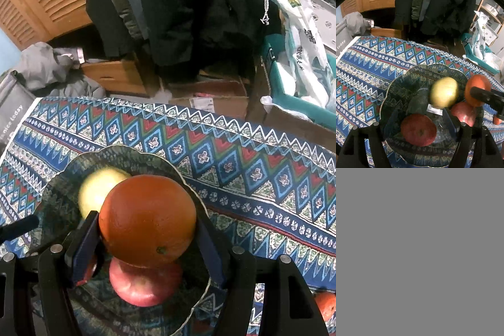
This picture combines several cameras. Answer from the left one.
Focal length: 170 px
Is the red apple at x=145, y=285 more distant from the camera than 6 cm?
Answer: yes
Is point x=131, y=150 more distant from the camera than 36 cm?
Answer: no
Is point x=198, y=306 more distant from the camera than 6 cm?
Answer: yes
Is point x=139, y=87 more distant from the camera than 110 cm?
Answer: no
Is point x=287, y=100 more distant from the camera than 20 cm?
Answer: yes
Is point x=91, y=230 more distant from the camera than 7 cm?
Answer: yes
